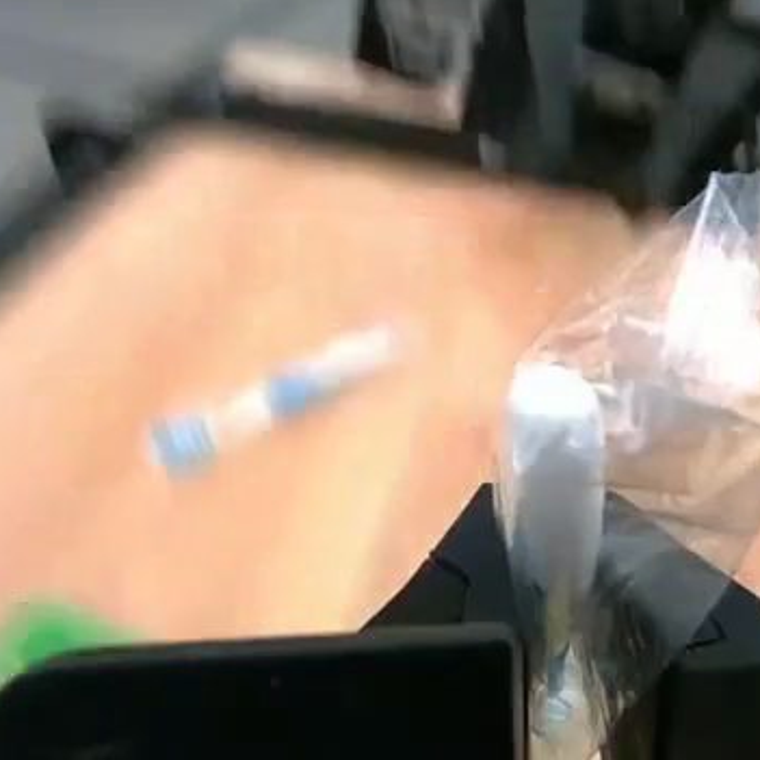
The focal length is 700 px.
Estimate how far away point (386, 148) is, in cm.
63.4
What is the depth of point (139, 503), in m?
0.357
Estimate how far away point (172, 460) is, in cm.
37.7
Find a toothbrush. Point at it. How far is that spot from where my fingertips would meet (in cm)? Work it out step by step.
Where the fingertips would meet: pixel (549, 499), depth ~ 11.0 cm
Toothbrush: pixel (302, 384), depth ~ 42.6 cm
Forward = object depth - fingertip depth = 42.6 - 11.0 = 31.6 cm
Right of the fingertips ~ -12.1 cm
Down from the fingertips ~ -1.5 cm
Total distance = sqrt(forward**2 + right**2 + down**2) = sqrt(31.6**2 + (-12.1)**2 + (-1.5)**2) = 33.9 cm
